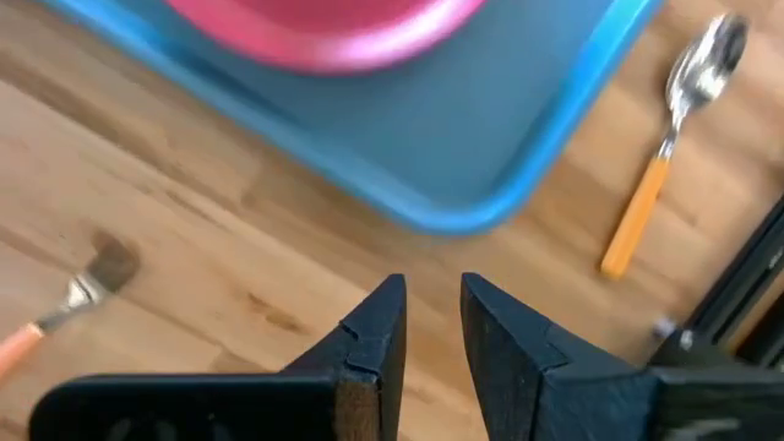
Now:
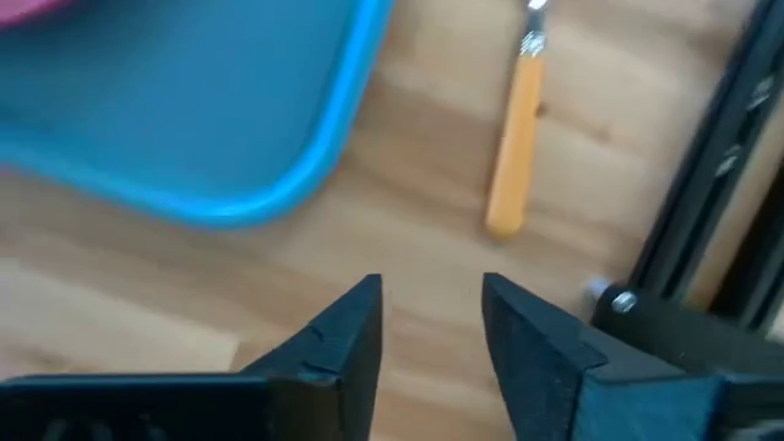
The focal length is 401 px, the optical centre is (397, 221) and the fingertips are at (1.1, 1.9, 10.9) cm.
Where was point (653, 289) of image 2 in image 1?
[706, 335]
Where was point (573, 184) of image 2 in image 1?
[664, 250]
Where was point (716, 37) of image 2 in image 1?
out of view
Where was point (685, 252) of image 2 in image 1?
[732, 315]
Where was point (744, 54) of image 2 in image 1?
out of view
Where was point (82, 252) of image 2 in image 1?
[308, 226]
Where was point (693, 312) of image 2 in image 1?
[726, 356]
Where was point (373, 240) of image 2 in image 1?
[520, 263]
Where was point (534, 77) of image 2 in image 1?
[661, 172]
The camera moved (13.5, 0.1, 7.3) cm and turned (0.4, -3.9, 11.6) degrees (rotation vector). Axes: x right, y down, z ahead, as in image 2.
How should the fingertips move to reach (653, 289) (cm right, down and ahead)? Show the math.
Match in image 1: (706, 335)
Lens distortion: small
With the camera's turn undone = (706, 335) rotated by (-0.4, 3.9, -11.6) degrees = (771, 274)
Shift in x = 771 - 653 = 118 px
Pixels from centre = 771 - 397 = 374 px
Depth = (focal length × move right - pixels from centre × move ahead) / shift = (401 × 13.5 - 374 × 7.3) / 118 = (5413.5 - 2730.2) / 118 = 2683.3 / 118 = 22.7 cm
Right of the camera = (x - centre x) × depth / focal length = (653 - 397) × 22.7 / 401 = 14.5 cm
Down from the camera = (y - centre y) × depth / focal length = (289 - 221) × 22.7 / 401 = 3.8 cm
Offset = (right, down, depth) - fingertips = (14.5, 3.8, 22.7) - (1.1, 1.9, 10.9) = (13.4, 1.9, 11.8) cm
Between the fingers? no
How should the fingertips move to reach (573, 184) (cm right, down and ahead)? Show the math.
Match in image 1: (664, 250)
Lens distortion: small
With the camera's turn undone = (664, 250) rotated by (-0.4, 3.9, -11.6) degrees = (706, 194)
Shift in x = 706 - 573 = 133 px
Pixels from centre = 706 - 397 = 309 px
Depth = (focal length × move right - pixels from centre × move ahead) / shift = (401 × 13.5 - 309 × 7.3) / 133 = (5413.5 - 2255.7) / 133 = 3157.8 / 133 = 23.7 cm
Right of the camera = (x - centre x) × depth / focal length = (573 - 397) × 23.7 / 401 = 10.4 cm
Down from the camera = (y - centre y) × depth / focal length = (184 - 221) × 23.7 / 401 = -2.2 cm
Offset = (right, down, depth) - fingertips = (10.4, -2.2, 23.7) - (1.1, 1.9, 10.9) = (9.3, -4.1, 12.8) cm
Between the fingers? no
